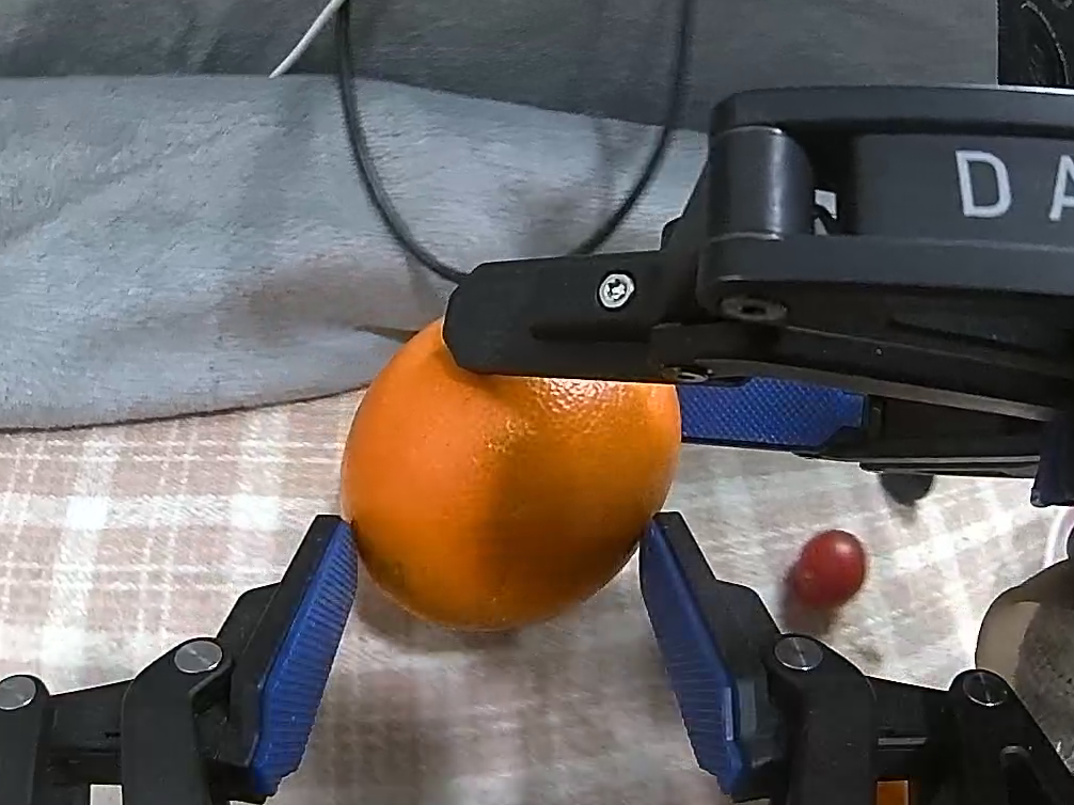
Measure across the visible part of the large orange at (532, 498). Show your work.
Actual size ≈ 5.6 cm
Endpoints: (345, 446), (641, 529)
Size in the image = √((641 - 345)² + (529 - 446)²) = 307 px
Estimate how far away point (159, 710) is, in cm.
6.1
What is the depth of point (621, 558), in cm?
11.7
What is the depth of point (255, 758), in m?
0.061
